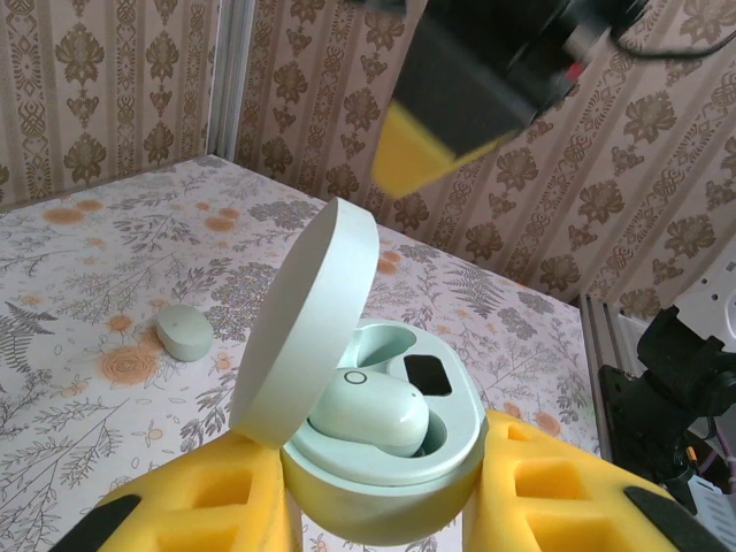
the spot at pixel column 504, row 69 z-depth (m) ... 0.177
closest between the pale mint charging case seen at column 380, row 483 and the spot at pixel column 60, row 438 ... pale mint charging case seen at column 380, row 483
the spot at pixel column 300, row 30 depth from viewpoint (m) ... 0.754
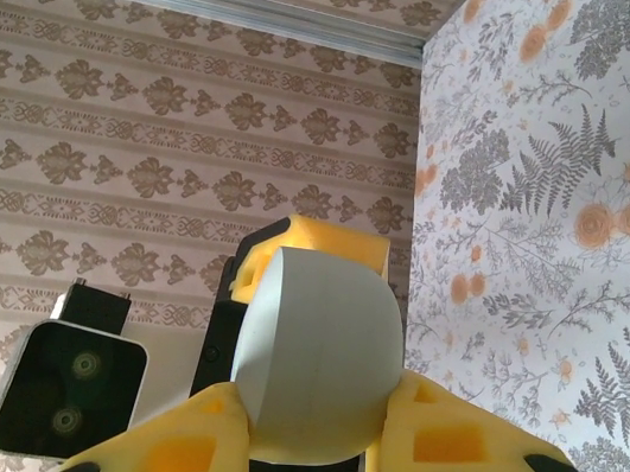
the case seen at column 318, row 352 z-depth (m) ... 0.083
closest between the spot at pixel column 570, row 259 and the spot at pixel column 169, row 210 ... spot at pixel column 570, row 259
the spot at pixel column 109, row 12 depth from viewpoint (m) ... 0.759
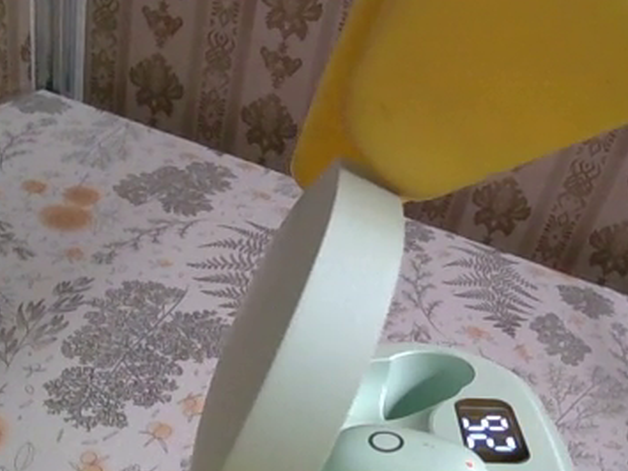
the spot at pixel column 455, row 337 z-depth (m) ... 0.568
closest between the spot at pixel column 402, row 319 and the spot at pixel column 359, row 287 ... spot at pixel column 359, row 287
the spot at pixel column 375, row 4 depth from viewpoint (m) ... 0.124
